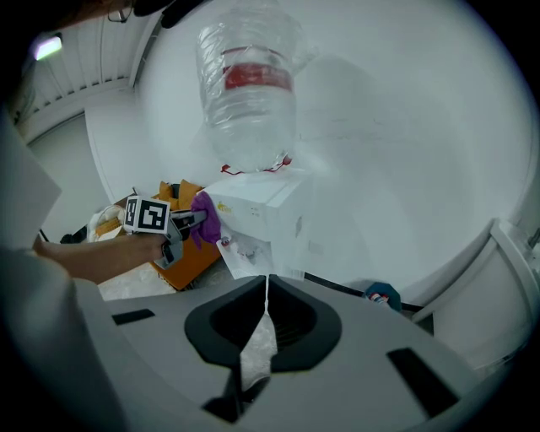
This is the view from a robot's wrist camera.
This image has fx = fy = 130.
[INFO] point x=356, y=288 observed depth: 27.1 inches
[INFO] the cloth at x=208, y=221 camera range: 13.7 inches
[INFO] point x=278, y=202 to the cloth at x=208, y=221 straight line: 8.7 inches
[INFO] camera-to-point x=352, y=150 distance: 15.6 inches
[INFO] camera-nearest of point x=157, y=239 and point x=313, y=132: point x=157, y=239
[INFO] lens-to-point x=226, y=244 distance: 16.4 inches
